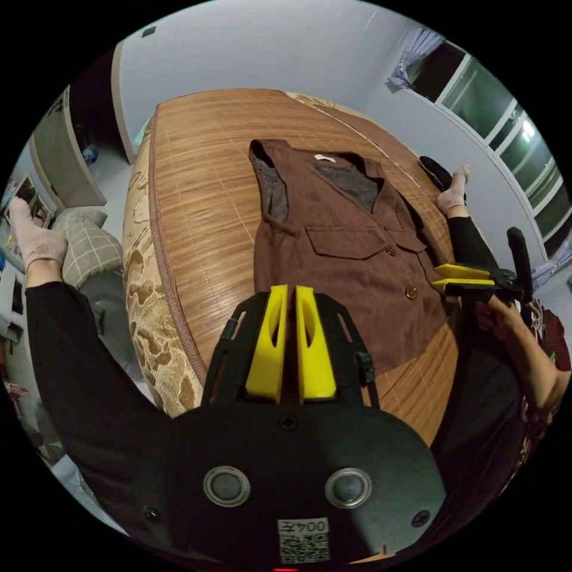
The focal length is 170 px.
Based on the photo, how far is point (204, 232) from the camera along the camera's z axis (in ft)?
0.626

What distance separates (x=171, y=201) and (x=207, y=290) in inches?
6.32

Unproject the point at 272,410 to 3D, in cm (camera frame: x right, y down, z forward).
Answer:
(-0.5, 4.1, 5.0)

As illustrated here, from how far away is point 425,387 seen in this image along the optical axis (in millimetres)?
196

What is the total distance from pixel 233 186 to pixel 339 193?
190mm

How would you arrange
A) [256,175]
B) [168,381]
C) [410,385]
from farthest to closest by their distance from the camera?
[256,175]
[410,385]
[168,381]

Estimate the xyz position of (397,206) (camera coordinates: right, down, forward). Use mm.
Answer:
(235, -183, 286)

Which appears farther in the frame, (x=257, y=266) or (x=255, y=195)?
(x=255, y=195)

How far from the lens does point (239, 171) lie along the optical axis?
9.69 inches

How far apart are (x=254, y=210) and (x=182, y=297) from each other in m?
0.152

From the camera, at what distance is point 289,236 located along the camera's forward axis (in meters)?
0.218

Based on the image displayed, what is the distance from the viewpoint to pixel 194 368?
14.1cm

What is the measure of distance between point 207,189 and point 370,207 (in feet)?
0.978

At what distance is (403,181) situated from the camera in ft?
1.384

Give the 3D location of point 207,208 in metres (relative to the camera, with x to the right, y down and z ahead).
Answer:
(-0.114, -0.117, 0.204)

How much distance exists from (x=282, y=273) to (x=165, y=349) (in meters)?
0.156

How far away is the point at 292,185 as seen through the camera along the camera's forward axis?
0.256 metres

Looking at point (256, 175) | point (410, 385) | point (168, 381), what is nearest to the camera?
point (168, 381)

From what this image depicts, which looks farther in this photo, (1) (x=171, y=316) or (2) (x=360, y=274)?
(2) (x=360, y=274)

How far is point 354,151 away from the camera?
0.406 metres

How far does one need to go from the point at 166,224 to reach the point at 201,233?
57 mm

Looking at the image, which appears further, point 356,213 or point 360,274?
point 356,213

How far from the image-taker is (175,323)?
14.9 cm
